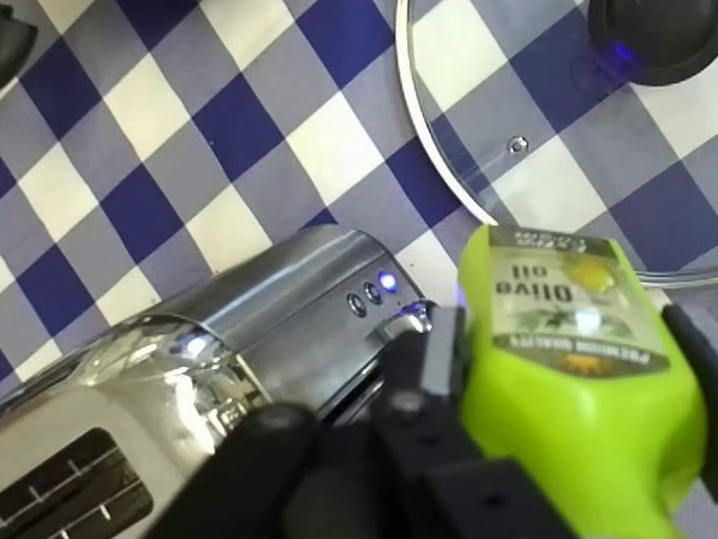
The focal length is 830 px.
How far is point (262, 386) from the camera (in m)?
0.29
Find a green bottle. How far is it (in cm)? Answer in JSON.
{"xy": [580, 393], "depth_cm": 13.5}
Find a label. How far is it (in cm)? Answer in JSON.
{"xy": [570, 314], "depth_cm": 15.8}
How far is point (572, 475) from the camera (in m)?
0.13
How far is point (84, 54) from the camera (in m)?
0.47
